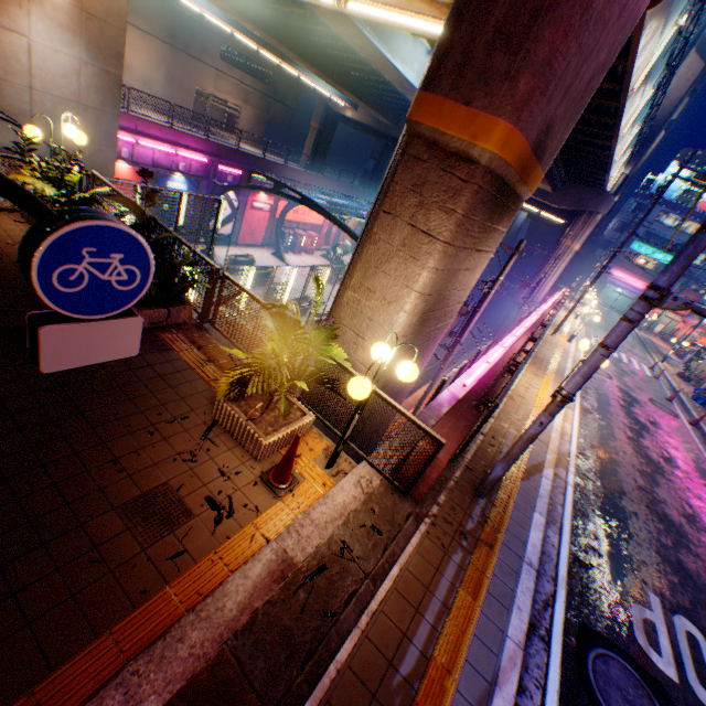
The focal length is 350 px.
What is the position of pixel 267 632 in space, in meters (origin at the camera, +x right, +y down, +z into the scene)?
(-0.81, 2.63, 3.32)

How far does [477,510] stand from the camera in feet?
19.9

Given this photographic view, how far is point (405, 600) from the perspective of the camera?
14.0 feet

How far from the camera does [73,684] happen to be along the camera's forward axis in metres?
2.59

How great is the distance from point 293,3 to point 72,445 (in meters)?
25.8

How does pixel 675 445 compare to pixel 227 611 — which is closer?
pixel 227 611

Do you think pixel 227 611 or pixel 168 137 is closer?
pixel 227 611

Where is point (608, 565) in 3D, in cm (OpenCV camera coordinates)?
(472, 393, 653)

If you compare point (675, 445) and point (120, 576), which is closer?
point (120, 576)

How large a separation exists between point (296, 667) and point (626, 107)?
63.2ft

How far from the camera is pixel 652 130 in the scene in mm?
26344

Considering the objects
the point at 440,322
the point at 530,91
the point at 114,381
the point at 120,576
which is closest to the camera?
the point at 120,576

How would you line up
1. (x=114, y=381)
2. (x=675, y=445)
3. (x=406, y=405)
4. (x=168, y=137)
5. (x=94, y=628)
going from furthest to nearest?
(x=168, y=137) → (x=406, y=405) → (x=675, y=445) → (x=114, y=381) → (x=94, y=628)

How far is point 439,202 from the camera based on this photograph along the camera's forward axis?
4883 mm

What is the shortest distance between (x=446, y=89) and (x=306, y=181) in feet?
99.1

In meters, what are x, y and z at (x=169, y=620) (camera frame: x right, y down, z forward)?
(-1.62, 2.35, 3.11)

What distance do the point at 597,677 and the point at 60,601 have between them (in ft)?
20.7

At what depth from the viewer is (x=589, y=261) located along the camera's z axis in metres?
57.8

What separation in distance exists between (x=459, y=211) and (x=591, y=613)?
6.41 metres

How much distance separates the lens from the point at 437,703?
11.6 feet

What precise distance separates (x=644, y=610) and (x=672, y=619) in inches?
23.0

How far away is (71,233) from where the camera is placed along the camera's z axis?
1.62 m

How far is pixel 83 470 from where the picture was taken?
3.88 meters
